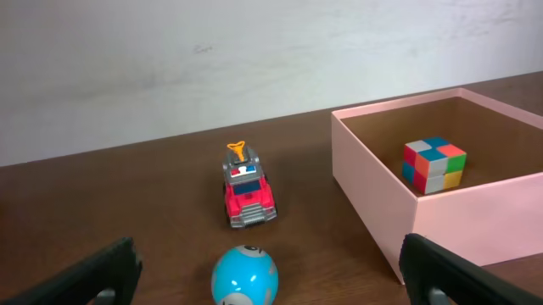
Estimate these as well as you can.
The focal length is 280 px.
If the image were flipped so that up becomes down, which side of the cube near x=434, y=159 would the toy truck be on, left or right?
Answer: Left.
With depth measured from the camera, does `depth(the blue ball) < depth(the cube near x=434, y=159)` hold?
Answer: Yes.
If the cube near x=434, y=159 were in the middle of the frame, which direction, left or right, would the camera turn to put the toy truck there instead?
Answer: Left.
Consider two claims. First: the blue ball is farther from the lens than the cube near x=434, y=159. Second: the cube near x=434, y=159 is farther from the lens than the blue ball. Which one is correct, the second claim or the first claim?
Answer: The second claim.
